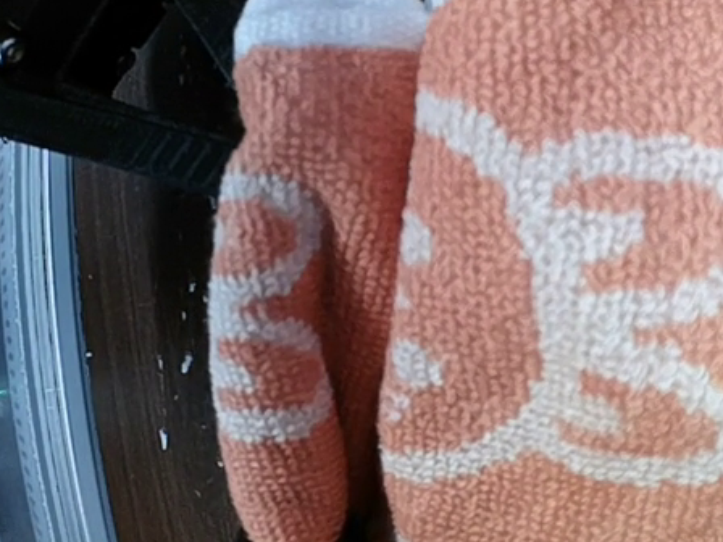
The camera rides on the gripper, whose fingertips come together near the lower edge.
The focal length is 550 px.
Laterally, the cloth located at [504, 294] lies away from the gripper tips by 0.022 m right.
